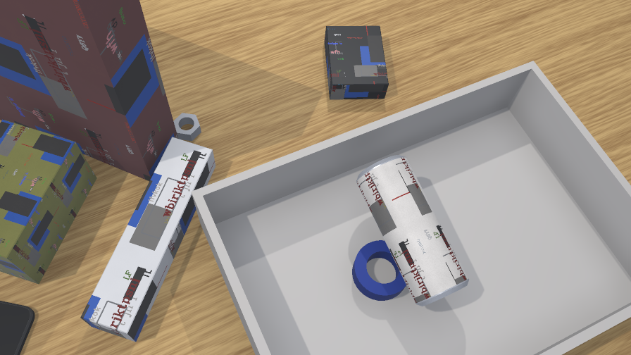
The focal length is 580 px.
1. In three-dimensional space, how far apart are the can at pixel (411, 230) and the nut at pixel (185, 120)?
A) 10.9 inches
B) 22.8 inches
A) 10.9 inches
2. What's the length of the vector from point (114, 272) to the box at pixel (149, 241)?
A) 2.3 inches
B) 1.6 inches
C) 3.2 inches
B) 1.6 inches
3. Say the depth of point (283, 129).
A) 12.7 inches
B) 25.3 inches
B) 25.3 inches
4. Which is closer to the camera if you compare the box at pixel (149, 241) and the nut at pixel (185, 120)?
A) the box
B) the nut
A) the box
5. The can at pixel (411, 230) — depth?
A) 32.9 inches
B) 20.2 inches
B) 20.2 inches
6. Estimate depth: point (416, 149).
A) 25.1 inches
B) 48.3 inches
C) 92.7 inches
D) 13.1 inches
A) 25.1 inches
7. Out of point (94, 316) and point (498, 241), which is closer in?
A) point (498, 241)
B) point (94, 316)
B) point (94, 316)
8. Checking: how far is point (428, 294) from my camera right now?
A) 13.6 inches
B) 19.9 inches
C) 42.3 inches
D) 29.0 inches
B) 19.9 inches
